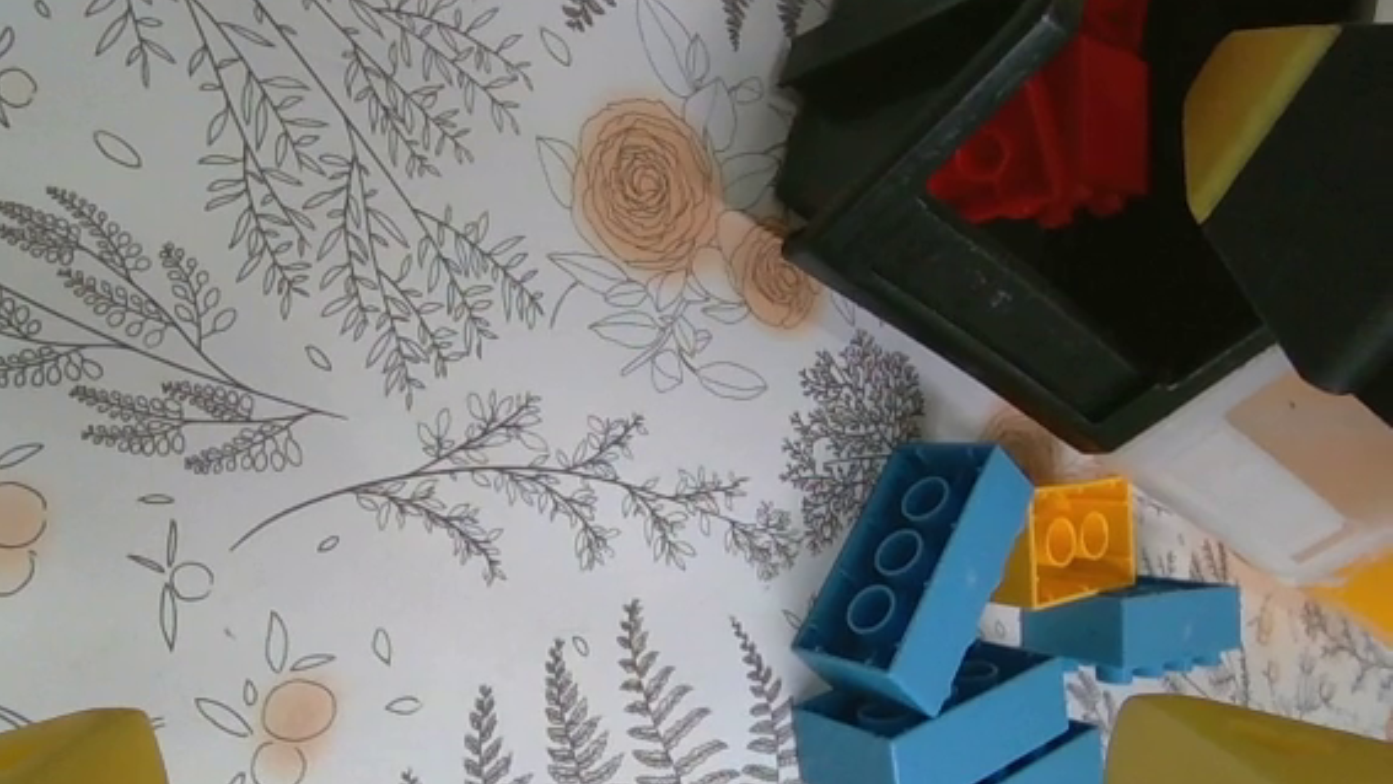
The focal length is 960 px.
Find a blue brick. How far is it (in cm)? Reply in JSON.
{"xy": [888, 630], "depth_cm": 21.8}
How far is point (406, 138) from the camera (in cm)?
18.5
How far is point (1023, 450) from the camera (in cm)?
28.4
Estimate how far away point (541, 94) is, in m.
0.20
